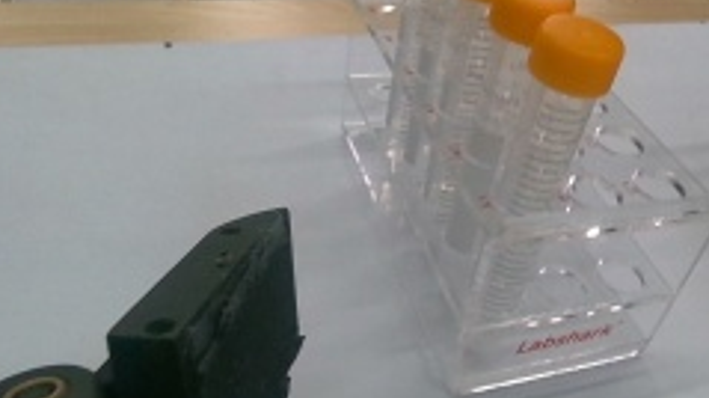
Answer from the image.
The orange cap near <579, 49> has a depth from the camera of 14.4 cm.
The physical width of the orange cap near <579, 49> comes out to 1.9 cm.
